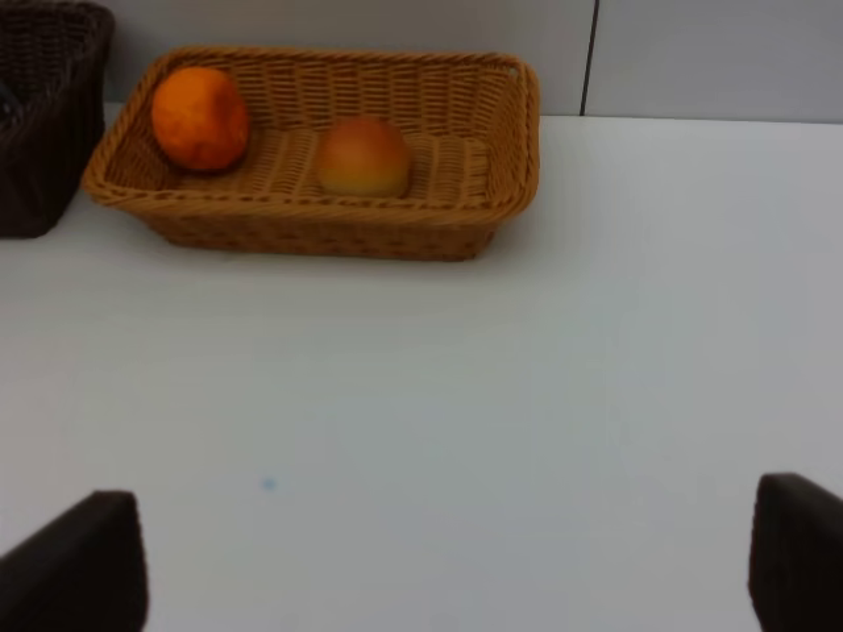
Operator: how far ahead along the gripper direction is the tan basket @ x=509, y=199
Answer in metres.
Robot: 0.38 metres forward.
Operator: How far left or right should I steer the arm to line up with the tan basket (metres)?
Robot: Roughly 0.05 metres right for the tan basket.
